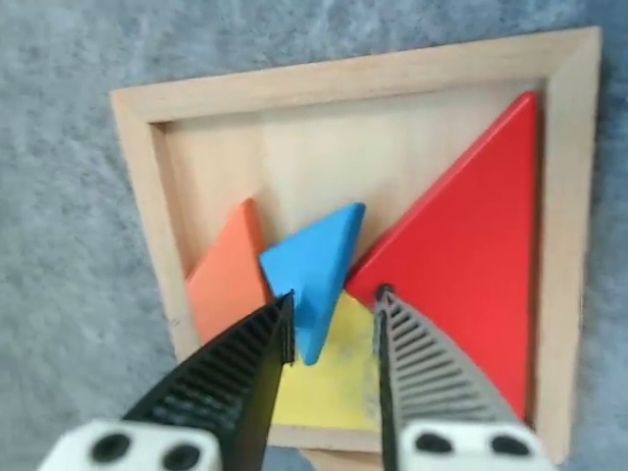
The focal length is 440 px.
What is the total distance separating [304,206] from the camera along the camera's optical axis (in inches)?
5.04

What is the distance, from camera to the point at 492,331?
12.5 cm

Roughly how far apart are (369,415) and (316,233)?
64 millimetres

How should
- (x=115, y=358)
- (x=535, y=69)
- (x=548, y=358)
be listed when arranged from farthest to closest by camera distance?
(x=115, y=358)
(x=548, y=358)
(x=535, y=69)

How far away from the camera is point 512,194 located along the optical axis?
11.2 centimetres

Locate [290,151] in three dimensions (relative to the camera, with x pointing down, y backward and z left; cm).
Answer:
(-2.3, -12.3, 0.6)

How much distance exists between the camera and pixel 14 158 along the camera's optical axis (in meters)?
0.141

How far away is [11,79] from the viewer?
0.132m

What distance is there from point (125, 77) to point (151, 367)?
100 millimetres

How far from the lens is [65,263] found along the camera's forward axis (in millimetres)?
152

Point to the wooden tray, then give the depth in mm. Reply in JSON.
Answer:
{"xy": [343, 73], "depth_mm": 111}

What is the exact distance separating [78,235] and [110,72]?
0.181 ft

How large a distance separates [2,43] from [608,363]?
201 mm

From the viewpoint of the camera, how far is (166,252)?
0.133 meters

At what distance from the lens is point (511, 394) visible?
13.2 cm

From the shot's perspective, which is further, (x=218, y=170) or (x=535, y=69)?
(x=218, y=170)

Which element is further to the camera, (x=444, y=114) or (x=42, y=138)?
(x=42, y=138)

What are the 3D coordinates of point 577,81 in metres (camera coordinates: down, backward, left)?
(-0.035, -0.101, -0.060)
